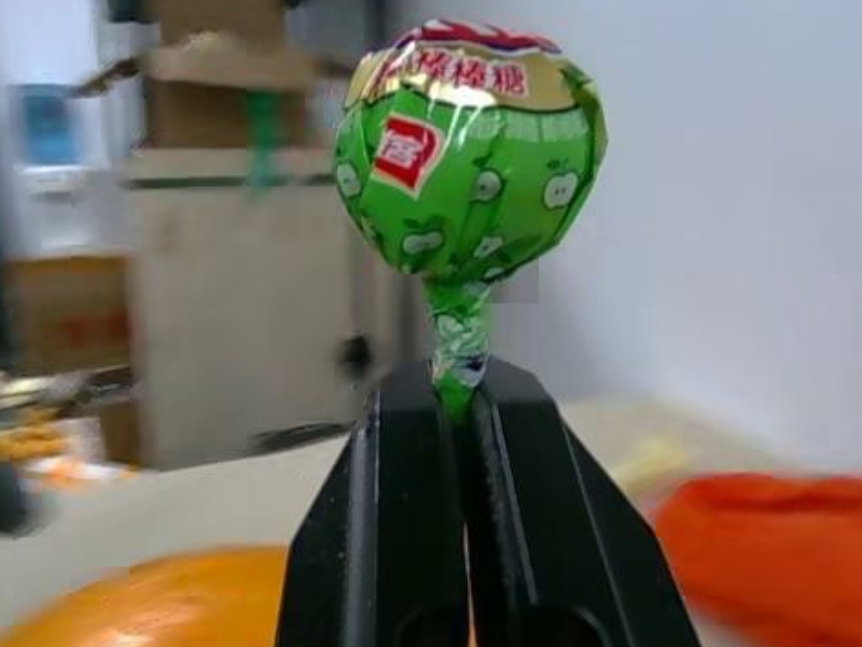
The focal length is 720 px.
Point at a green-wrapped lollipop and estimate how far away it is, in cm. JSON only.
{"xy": [466, 169], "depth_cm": 8.2}
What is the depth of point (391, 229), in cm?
8.6
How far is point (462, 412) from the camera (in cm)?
8.6
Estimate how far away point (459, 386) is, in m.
0.088
